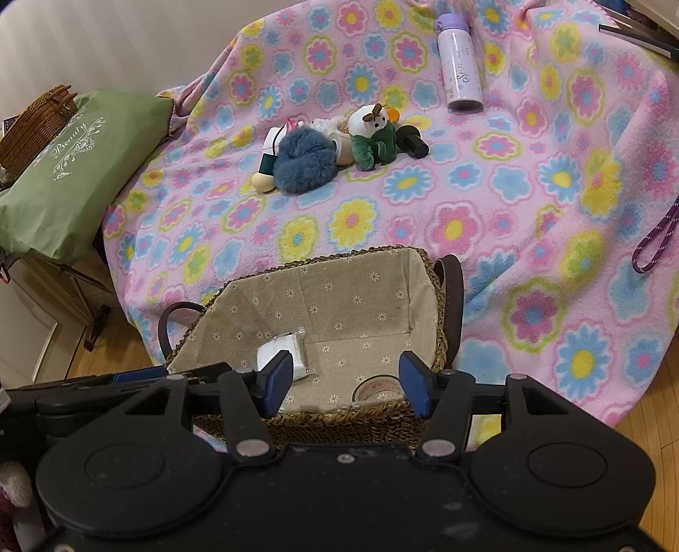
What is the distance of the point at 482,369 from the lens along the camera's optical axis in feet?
0.86

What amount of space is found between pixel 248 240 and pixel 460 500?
0.38 m

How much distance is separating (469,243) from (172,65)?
2.537 ft

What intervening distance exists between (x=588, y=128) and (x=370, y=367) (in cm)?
34.7

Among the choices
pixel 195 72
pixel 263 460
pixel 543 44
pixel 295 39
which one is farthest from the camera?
pixel 195 72

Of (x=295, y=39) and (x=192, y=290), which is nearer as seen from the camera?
(x=192, y=290)

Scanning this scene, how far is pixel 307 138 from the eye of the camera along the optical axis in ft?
1.33

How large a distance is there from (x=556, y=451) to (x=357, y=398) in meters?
0.24

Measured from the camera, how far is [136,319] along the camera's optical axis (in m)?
0.42

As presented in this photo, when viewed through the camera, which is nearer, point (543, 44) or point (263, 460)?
point (263, 460)

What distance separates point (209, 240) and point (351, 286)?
224mm

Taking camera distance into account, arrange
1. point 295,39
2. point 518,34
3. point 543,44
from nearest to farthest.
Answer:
point 543,44 < point 518,34 < point 295,39

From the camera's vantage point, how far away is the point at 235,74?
519 millimetres

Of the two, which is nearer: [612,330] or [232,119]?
[612,330]

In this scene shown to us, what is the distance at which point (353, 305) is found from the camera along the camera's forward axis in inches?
13.34

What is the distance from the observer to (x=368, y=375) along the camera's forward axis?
0.30 m

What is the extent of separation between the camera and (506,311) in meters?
0.27

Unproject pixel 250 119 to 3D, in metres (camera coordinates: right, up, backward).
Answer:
(-0.200, 0.330, -0.570)

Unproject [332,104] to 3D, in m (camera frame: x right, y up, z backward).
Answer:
(-0.029, 0.330, -0.531)

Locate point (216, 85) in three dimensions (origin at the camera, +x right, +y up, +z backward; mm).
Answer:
(-278, 411, -536)

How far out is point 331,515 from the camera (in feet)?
0.13

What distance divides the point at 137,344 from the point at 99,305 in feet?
1.77

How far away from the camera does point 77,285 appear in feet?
3.61
